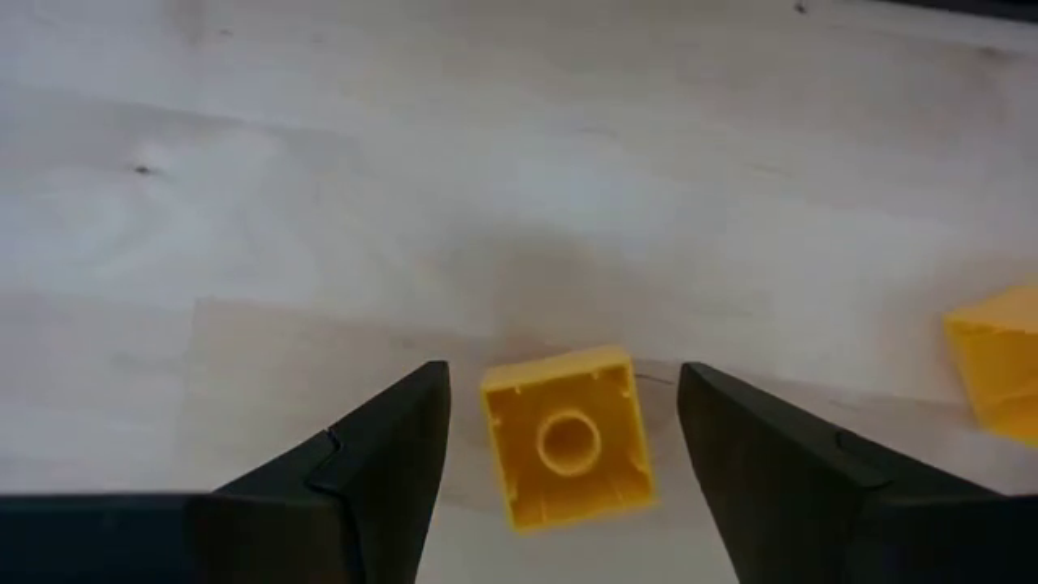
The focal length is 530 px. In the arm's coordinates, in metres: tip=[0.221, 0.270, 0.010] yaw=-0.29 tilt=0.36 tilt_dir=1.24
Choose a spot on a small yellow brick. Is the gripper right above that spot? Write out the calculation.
Small yellow brick: pixel (566, 438)
Going straight down, the gripper lands at: (570, 388)
Error right in the picture ~ 0.000 m
Error up in the picture ~ -0.010 m
Picture right, in the arm's axes = (cos(yaw), sin(yaw)) = (cos(-0.29), sin(-0.29)) = (0.958, -0.286)
Picture up, in the arm's axes = (-sin(yaw), cos(yaw)) = (0.286, 0.958)
Move = error right * picture right + error up * picture up = 0.000 * (0.958, -0.286) + (-0.010) * (0.286, 0.958) = (-0.003, -0.010) m
New position = tip + move = (0.221, 0.270) + (-0.003, -0.010) = (0.218, 0.260) m
Length of the move = sqrt((-0.003)**2 + (-0.010)**2) = 0.010 m
Lined up (within 0.02 m)? 0.010 < 0.02, so yes
